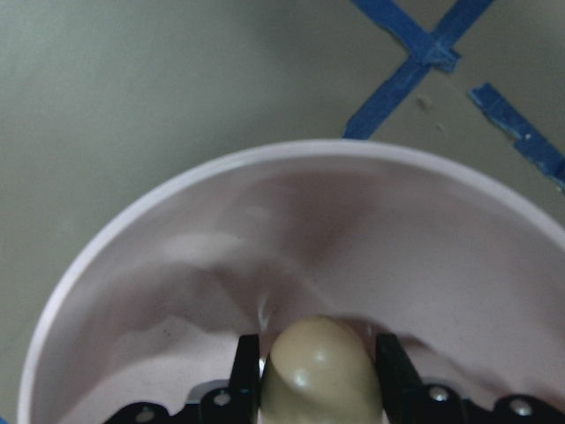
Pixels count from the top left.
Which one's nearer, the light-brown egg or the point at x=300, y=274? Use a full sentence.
Looking at the light-brown egg and the point at x=300, y=274, the camera sits closer to the light-brown egg.
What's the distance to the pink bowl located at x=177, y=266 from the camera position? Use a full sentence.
The estimated depth of the pink bowl located at x=177, y=266 from the camera is 5.8 inches.
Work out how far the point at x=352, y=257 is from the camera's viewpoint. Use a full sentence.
Relative to the camera, the point at x=352, y=257 sits at a depth of 6.0 inches.
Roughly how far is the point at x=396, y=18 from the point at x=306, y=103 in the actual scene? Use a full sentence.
The point at x=306, y=103 lies at a distance from the point at x=396, y=18 of about 1.8 inches.
